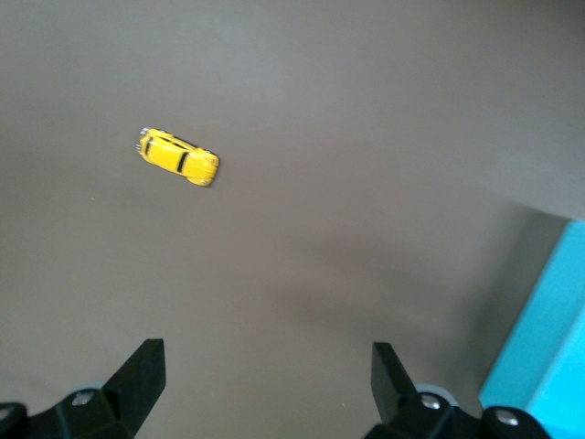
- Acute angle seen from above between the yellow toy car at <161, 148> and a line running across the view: 29°
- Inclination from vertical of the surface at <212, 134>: 90°
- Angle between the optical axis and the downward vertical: 13°
